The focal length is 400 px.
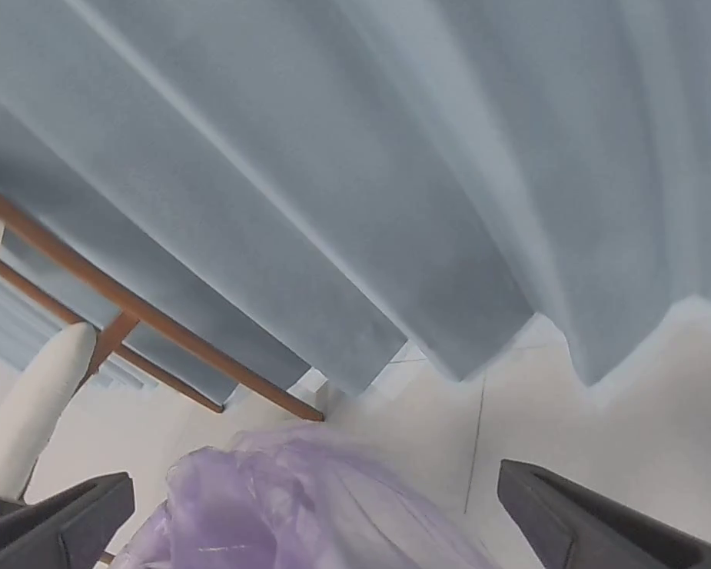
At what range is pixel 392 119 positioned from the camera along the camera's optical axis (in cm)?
34.0

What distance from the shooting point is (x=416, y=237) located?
15.82 inches

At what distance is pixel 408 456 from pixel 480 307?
25.0 centimetres

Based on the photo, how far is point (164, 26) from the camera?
0.795 feet

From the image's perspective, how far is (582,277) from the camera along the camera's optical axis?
0.319 meters

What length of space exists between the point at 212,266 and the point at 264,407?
0.484m

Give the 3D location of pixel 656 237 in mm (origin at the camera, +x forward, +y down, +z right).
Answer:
(341, -45, 298)

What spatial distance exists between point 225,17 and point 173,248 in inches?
10.43

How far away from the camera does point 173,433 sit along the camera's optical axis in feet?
3.184

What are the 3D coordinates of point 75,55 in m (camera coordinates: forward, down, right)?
(0.314, -0.237, -0.283)

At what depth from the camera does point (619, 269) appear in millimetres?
335

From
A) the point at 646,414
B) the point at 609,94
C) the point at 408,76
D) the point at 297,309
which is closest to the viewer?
the point at 609,94

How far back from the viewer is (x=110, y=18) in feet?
0.740

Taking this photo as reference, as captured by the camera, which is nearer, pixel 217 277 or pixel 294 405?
pixel 217 277

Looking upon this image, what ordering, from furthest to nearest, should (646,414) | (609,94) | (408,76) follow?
(646,414)
(408,76)
(609,94)

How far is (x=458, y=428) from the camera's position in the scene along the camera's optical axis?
53.8 cm

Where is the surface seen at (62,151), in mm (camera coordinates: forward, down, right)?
(333, -139, -299)

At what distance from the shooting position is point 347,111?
0.322 meters

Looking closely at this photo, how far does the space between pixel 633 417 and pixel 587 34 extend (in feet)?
1.307

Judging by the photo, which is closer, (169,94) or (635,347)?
(169,94)

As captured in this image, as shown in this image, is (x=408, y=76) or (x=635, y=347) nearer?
(x=408, y=76)

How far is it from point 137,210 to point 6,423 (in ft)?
1.007

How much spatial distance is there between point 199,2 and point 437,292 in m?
0.360
